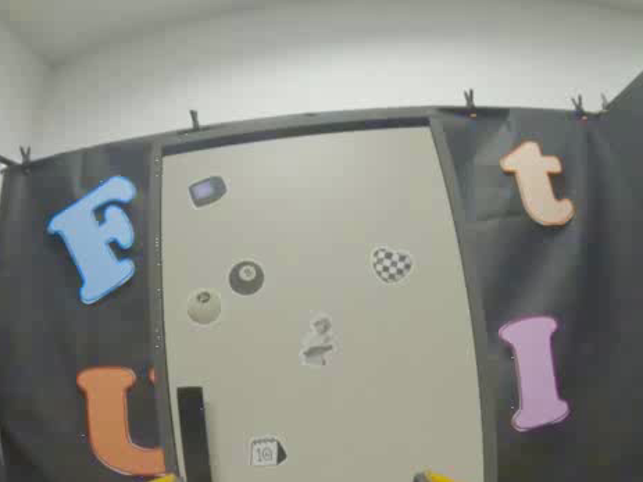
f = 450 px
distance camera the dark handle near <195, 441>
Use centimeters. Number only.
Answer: 44.2
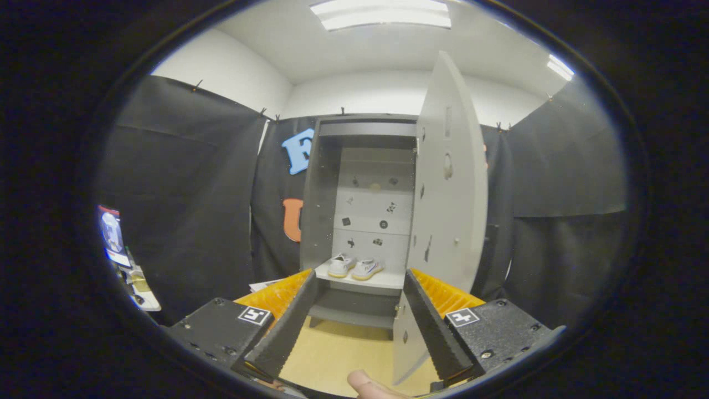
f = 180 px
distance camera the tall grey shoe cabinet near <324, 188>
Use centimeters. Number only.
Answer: 69.9
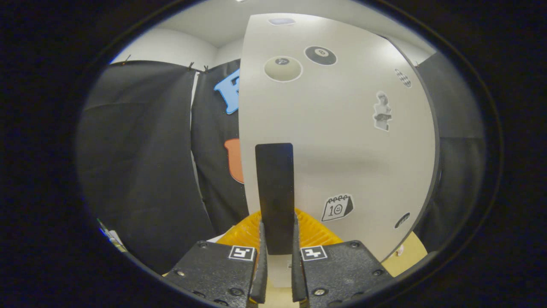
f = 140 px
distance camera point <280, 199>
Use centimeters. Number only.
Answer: 11.7
